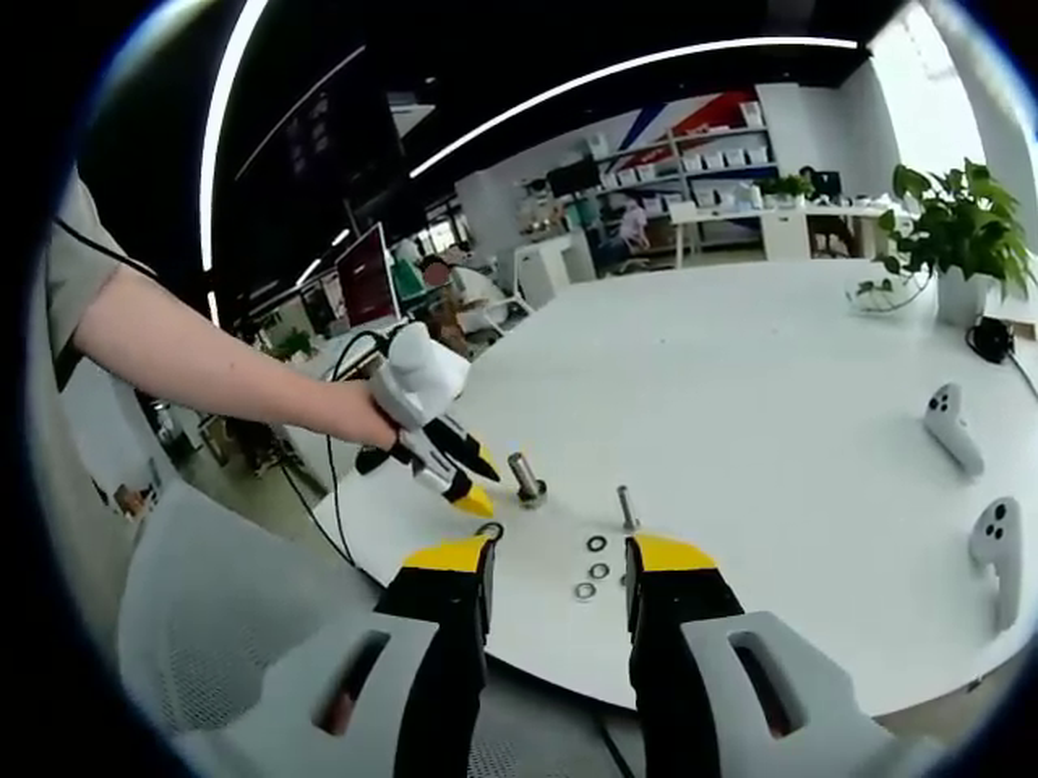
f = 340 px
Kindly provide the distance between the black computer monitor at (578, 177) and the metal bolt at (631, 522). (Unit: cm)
Approximately 443.3 cm
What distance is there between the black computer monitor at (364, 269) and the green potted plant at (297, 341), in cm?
Approximately 256.3 cm
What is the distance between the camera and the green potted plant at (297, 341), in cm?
Approximately 256.5 cm
